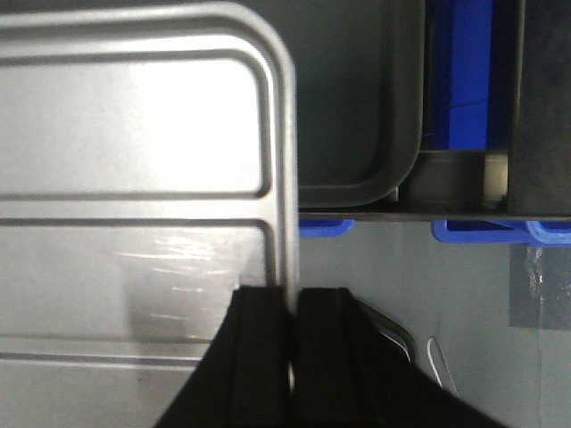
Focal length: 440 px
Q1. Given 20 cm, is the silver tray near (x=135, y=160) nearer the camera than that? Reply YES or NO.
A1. YES

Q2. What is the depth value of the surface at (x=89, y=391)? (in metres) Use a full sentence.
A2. The surface at (x=89, y=391) appears at a camera distance of 0.157 m.

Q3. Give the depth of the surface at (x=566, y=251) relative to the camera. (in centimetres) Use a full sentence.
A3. Along the camera's viewing axis, the surface at (x=566, y=251) is 93.0 cm out.

